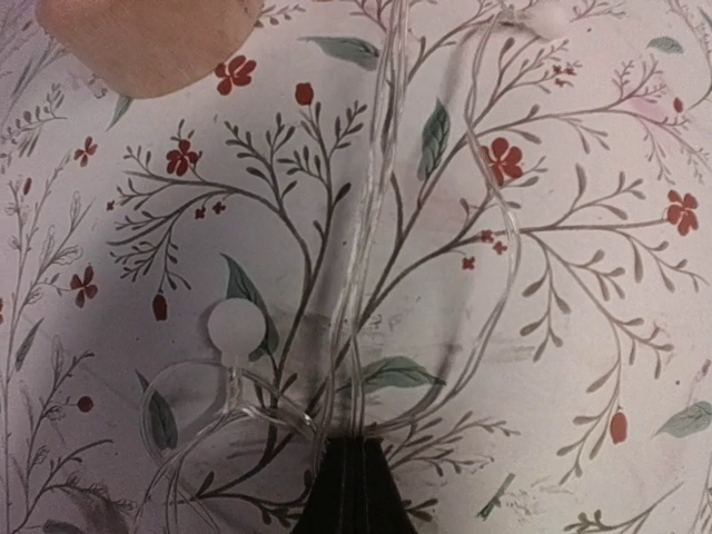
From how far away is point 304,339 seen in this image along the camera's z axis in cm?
10.3

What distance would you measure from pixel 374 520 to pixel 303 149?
3.94 inches

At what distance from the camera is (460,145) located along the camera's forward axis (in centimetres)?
10.9

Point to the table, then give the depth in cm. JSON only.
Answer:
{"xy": [579, 366], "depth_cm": 9.5}

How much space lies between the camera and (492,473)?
0.303 feet

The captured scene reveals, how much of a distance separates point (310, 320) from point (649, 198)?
0.12 metres

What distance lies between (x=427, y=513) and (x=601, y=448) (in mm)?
57

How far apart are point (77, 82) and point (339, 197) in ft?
0.46

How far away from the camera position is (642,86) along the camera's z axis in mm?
108

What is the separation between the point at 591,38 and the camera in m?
0.11

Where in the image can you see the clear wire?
(367,223)

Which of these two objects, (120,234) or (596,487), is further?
(120,234)

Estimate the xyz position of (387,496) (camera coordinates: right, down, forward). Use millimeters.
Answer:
(7, 46, 65)

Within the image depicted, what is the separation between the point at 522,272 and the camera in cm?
10.1

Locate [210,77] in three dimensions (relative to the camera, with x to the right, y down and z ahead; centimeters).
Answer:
(-5.2, -6.8, 12.1)

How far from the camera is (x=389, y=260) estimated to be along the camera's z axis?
10.5cm

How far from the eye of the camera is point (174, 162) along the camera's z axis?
0.12 m
